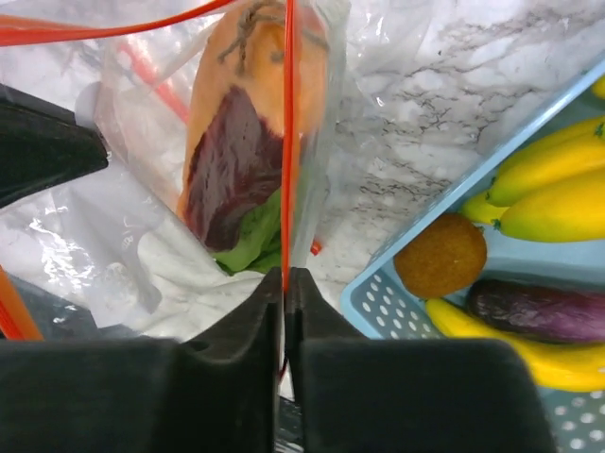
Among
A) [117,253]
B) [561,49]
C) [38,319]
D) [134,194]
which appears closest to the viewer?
[561,49]

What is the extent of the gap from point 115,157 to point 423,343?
416mm

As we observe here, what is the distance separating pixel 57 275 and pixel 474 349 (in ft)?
1.806

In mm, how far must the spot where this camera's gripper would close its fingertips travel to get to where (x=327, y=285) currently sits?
211

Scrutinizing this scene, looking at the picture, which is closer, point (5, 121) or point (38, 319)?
point (5, 121)

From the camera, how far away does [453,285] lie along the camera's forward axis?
0.878 ft

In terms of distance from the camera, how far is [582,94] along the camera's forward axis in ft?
0.793

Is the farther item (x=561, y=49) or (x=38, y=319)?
(x=38, y=319)

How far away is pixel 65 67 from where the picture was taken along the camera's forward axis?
37.7cm

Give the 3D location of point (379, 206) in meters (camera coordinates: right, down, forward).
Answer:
(0.064, -0.019, 0.318)

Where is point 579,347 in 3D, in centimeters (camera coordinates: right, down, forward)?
(20.7, 9.0, 27.6)

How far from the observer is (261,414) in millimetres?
63

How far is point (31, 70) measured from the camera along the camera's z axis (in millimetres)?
391

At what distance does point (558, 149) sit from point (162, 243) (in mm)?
361

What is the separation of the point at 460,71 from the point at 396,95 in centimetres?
4.8

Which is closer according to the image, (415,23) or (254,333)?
(254,333)

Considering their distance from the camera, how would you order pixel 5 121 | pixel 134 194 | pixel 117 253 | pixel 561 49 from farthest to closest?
pixel 117 253, pixel 134 194, pixel 561 49, pixel 5 121

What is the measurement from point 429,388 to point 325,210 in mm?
304

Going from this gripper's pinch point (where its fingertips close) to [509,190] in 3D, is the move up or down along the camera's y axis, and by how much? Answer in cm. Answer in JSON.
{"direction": "up", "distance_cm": 4.1}

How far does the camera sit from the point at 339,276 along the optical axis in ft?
1.142

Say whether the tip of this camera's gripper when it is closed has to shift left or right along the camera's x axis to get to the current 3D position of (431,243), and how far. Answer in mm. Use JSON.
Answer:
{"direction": "right", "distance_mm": 98}

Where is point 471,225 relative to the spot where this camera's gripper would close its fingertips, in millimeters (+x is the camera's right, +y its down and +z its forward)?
(127, -21, 117)

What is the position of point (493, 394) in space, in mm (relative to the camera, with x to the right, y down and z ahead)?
(16, 14, 31)

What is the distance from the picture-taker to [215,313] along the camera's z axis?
16.06 inches

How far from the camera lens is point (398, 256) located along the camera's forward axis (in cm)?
28.6

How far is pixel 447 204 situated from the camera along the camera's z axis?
22.2 centimetres

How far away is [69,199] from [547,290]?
481 millimetres
